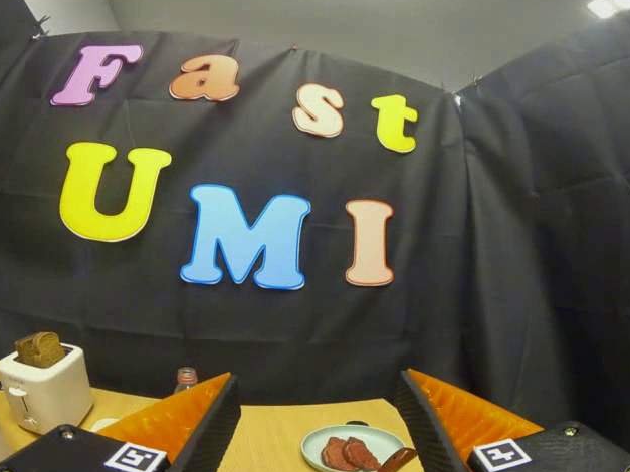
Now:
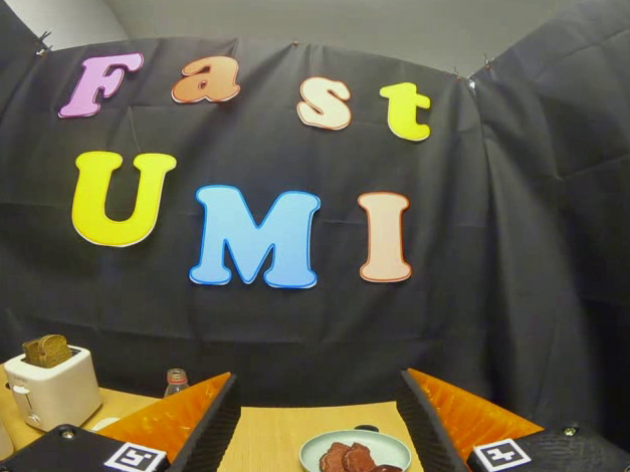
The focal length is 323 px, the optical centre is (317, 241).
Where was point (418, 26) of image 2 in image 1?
[407, 38]
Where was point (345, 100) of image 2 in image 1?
[338, 109]
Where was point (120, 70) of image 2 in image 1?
[118, 61]
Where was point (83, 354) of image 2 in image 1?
[76, 352]
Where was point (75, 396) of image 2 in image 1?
[71, 396]
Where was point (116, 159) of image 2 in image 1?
[109, 151]
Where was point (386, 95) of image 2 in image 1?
[377, 106]
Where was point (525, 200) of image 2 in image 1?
[502, 213]
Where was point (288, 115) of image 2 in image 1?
[284, 120]
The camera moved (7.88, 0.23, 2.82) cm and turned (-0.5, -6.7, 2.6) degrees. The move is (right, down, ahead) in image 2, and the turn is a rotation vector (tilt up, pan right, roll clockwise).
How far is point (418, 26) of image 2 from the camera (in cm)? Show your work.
Same point in image 1: (407, 38)
Lens distortion: too large to triangulate
Depth by eye ≈ 173.6 cm
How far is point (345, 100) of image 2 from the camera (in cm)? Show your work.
Same point in image 1: (338, 109)
Lens distortion: too large to triangulate
Depth by eye ≈ 101.3 cm
